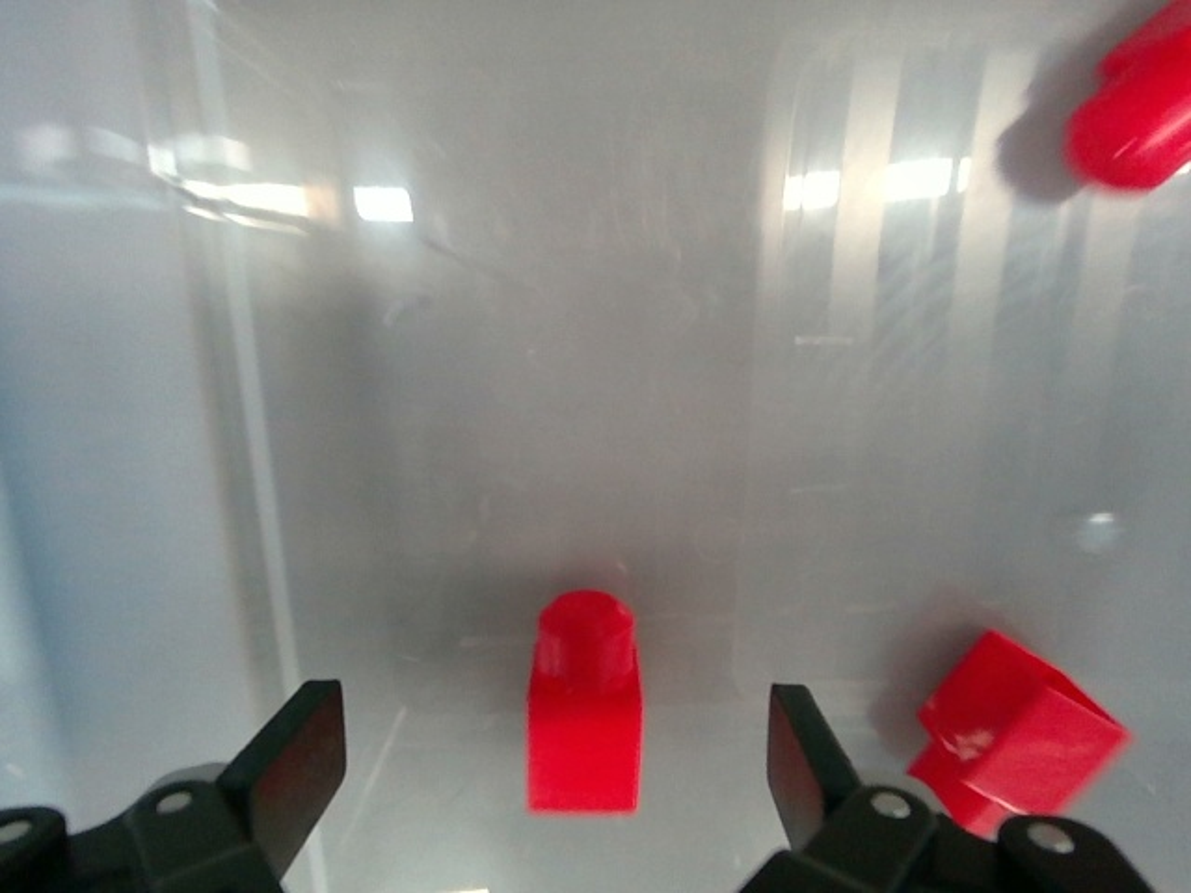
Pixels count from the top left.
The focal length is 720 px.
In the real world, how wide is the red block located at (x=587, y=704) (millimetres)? Close to 31 millimetres.
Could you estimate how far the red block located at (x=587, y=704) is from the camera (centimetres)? Depth: 19.1 centimetres.
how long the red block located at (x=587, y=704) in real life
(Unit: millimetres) around 60 millimetres
